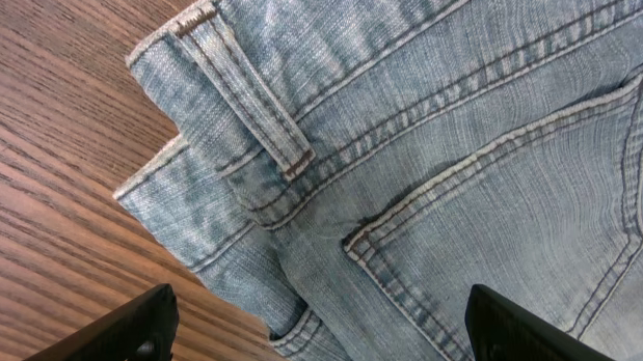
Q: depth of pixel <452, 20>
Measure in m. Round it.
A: 0.10 m
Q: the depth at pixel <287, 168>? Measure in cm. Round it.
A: 10 cm
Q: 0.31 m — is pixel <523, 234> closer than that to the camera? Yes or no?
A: Yes
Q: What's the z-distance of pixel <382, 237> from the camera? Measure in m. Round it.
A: 0.13 m
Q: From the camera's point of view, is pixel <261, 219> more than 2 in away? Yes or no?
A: Yes
